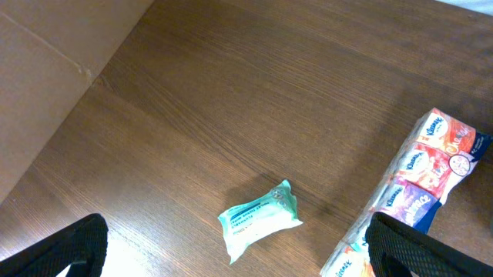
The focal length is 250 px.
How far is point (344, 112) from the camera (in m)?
0.403
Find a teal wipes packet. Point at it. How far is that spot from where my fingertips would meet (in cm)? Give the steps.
Where the fingertips would meet: pixel (244, 227), depth ≈ 9.5 cm
Teal wipes packet: pixel (258, 218), depth ≈ 33.7 cm
Forward = object depth − fingertip depth = 33.7 − 9.5 = 24.2 cm
Right of the fingertips ≈ 1.6 cm
Down from the fingertips ≈ 7.3 cm
Total distance = √(forward² + right² + down²) = √(24.2² + 1.6² + 7.3²) = 25.3 cm
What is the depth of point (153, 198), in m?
0.420
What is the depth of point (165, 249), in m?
0.393
